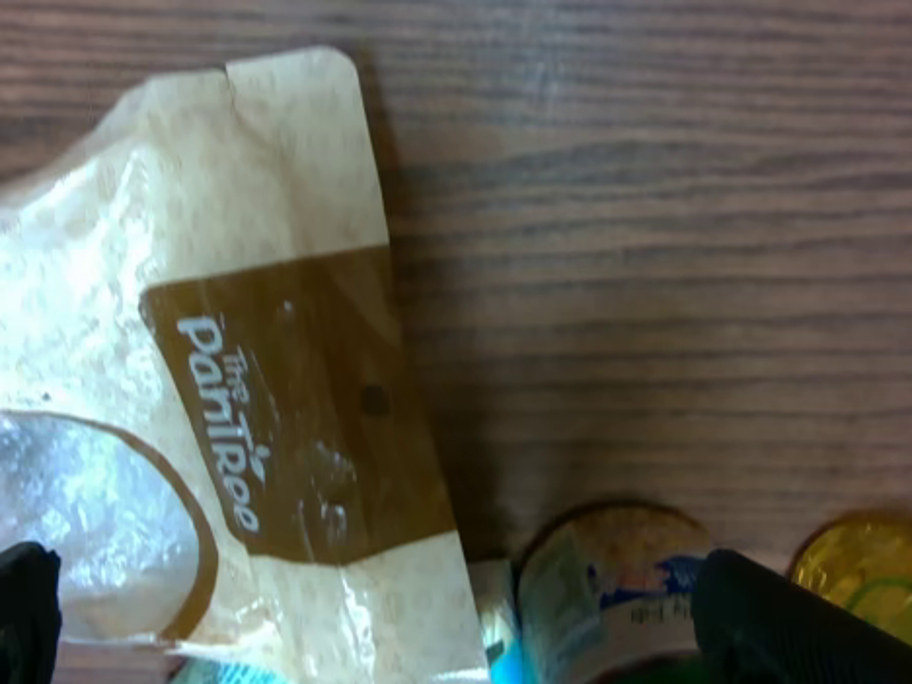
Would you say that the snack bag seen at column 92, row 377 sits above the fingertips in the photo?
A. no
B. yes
B. yes
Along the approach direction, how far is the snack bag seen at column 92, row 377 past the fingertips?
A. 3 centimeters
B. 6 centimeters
B. 6 centimeters
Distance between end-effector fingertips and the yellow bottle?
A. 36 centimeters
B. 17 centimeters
B. 17 centimeters
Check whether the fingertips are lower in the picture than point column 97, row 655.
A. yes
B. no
B. no
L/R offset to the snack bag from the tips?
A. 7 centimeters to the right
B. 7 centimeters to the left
B. 7 centimeters to the left
